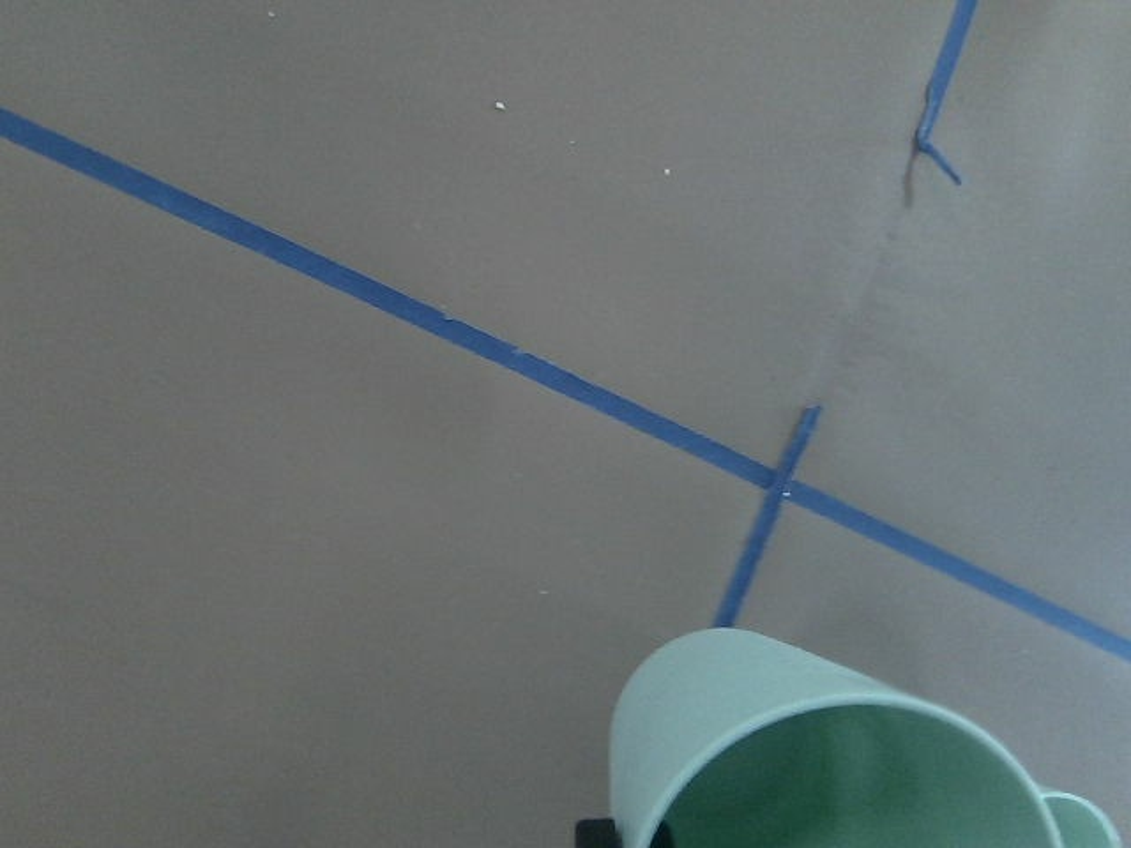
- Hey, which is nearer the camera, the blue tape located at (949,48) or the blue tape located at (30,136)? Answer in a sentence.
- Weighing the blue tape located at (949,48) against the blue tape located at (30,136) for camera distance, the nearer is the blue tape located at (30,136).
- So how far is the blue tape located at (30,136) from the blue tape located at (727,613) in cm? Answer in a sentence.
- The straight-line distance between the blue tape located at (30,136) and the blue tape located at (727,613) is 33.3 centimetres.
